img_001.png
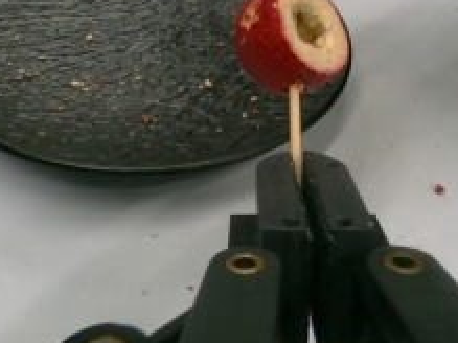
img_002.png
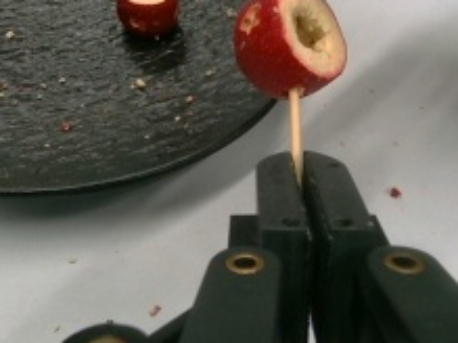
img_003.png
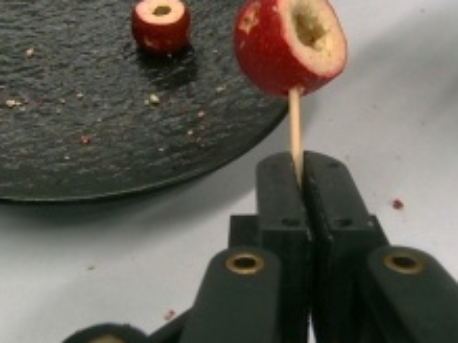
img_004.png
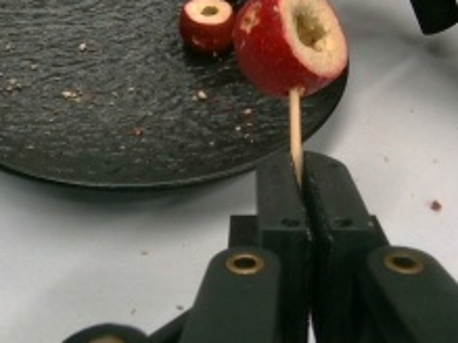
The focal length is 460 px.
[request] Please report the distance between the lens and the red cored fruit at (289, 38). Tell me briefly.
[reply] Somewhere near 8.9cm.
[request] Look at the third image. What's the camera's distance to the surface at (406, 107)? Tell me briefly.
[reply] Its depth is about 23.8cm.
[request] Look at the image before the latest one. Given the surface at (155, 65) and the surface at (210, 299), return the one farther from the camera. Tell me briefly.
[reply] The surface at (155, 65), it's more distant.
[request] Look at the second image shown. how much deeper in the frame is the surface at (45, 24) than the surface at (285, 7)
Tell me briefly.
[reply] Estimated 13.6cm.
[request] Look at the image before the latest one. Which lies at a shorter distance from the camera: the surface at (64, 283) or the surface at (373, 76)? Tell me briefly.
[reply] the surface at (64, 283)
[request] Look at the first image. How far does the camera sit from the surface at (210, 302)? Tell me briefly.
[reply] It's roughly 6.3cm from the lens.
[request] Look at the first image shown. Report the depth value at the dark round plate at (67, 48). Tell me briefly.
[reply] The depth is 23.5cm.
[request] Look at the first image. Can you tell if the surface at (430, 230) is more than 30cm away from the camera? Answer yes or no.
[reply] No.
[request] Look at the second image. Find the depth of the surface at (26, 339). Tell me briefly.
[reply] The depth is 14.3cm.
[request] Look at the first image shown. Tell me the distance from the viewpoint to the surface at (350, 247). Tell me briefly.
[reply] I'd say 7.5cm.
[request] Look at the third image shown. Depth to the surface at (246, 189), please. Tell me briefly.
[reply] About 19.6cm from the camera.
